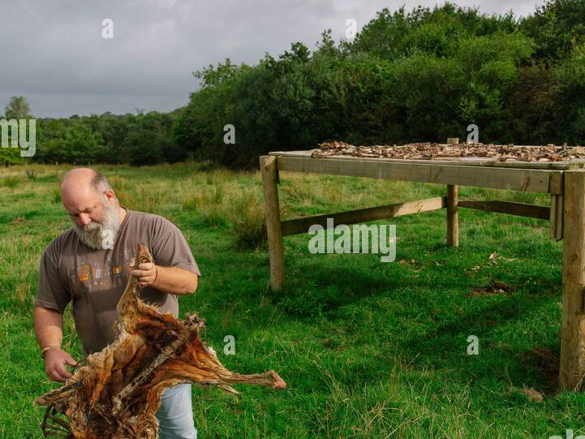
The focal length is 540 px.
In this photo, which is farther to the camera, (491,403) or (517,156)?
(517,156)

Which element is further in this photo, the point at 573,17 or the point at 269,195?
the point at 573,17

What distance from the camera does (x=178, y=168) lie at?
1214 inches

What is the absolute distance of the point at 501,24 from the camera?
35032 mm

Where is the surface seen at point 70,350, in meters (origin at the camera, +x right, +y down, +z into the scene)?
(-1.98, 1.20, 5.04)

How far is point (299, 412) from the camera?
3.78 metres

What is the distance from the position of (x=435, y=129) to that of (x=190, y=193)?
12.6 meters

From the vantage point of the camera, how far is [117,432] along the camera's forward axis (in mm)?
2452

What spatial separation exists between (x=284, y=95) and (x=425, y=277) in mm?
22338

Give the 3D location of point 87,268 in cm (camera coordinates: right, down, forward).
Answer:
(-97, 24, 270)

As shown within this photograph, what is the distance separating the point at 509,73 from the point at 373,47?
2211cm

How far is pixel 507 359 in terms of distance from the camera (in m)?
4.29

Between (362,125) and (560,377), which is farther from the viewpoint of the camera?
(362,125)

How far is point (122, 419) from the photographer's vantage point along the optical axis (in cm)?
245

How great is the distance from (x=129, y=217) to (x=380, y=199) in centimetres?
1026

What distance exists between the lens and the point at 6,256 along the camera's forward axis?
8.56 m

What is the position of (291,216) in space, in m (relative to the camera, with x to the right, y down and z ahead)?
(0.01, -0.05, 11.33)

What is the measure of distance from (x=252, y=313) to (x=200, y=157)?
106 feet

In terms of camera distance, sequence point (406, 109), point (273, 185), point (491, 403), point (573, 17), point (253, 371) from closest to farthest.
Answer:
point (491, 403), point (253, 371), point (273, 185), point (406, 109), point (573, 17)

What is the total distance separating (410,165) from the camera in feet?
16.1

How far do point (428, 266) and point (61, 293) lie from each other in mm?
5336

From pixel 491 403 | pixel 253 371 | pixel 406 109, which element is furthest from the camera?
pixel 406 109

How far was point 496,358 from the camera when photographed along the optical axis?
434cm
